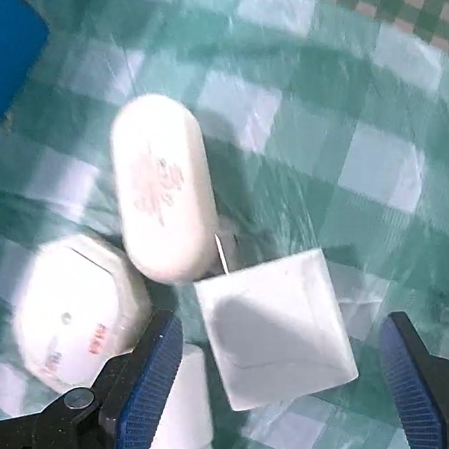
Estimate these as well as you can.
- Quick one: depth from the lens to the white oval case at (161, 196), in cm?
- 14.5cm.
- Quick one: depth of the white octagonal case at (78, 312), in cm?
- 14.7cm.
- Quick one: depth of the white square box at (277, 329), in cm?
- 13.8cm.
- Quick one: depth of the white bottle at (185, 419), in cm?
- 13.5cm.
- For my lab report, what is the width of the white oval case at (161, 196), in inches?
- 1.4in.
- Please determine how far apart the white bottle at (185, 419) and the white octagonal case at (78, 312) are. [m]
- 0.060m.
